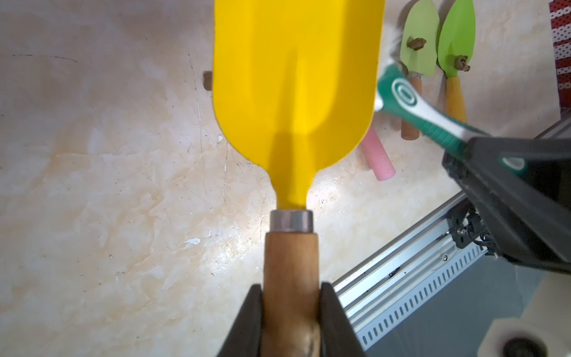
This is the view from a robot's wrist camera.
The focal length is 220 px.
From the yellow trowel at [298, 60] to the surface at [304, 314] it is 93 mm.
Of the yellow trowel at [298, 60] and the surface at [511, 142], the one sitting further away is the surface at [511, 142].
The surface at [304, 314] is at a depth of 77 mm.
